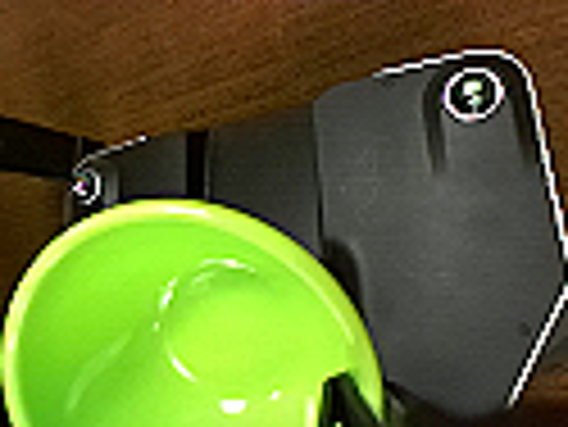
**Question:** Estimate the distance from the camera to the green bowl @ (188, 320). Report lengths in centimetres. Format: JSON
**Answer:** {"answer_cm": 16.8}

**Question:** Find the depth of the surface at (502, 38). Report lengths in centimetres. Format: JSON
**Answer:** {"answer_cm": 44.8}

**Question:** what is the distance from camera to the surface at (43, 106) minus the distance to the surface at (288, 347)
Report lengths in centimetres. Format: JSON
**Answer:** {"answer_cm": 80.3}

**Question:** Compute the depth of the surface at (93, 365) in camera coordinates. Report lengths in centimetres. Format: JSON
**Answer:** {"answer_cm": 15.9}

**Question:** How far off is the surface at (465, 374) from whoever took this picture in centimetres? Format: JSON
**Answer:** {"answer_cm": 37.2}

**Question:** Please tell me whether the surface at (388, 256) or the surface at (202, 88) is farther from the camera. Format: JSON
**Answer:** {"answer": "surface at (202, 88)"}

